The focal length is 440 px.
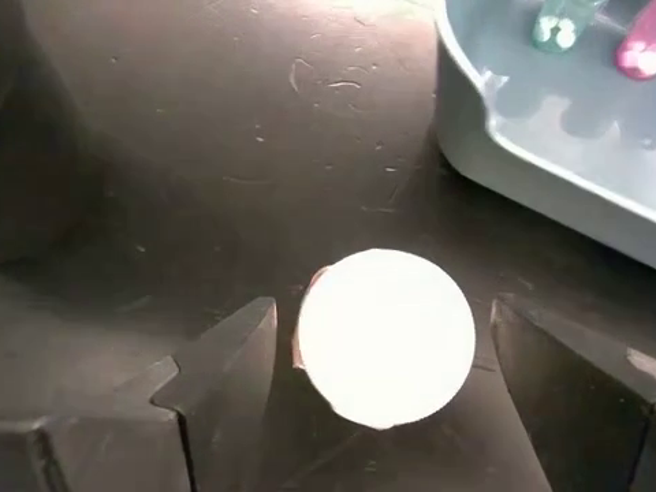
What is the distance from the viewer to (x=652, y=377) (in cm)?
6.3

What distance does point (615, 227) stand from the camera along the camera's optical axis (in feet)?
0.497

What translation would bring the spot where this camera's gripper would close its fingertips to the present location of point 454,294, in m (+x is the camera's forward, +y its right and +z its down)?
(0.008, 0.017, -0.005)

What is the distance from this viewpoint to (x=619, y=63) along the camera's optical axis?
20.1cm

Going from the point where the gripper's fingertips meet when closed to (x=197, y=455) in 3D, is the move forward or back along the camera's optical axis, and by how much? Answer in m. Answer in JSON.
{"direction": "back", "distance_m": 0.044}

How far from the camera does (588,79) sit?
0.667 feet

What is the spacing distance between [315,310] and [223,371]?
49 millimetres

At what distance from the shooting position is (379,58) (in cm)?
22.3

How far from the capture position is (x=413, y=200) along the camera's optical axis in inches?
7.76

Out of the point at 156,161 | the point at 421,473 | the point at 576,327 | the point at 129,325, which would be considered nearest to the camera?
the point at 576,327

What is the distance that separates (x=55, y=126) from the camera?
0.500 ft

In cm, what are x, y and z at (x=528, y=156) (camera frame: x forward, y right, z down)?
(14.2, 6.5, -2.9)

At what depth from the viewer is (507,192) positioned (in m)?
0.175

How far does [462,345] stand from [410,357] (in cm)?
1.4

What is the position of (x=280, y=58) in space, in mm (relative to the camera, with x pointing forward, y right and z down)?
(228, -24, -96)

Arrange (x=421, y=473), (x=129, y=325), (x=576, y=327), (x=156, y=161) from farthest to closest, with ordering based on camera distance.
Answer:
(x=156, y=161)
(x=129, y=325)
(x=421, y=473)
(x=576, y=327)

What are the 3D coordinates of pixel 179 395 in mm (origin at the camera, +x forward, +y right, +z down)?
(63, -20, 21)

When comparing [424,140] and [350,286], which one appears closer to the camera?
[350,286]

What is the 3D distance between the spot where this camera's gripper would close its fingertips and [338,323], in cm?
1.6

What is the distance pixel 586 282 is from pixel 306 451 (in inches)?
5.20

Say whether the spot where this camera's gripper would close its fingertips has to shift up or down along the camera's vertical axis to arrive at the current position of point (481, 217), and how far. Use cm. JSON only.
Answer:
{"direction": "up", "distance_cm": 3.0}

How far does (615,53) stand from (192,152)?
208mm

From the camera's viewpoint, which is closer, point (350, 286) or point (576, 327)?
point (576, 327)

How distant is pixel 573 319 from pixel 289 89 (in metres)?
0.166

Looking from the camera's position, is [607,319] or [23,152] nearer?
[23,152]

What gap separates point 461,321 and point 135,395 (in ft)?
0.263

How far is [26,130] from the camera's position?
13.6cm
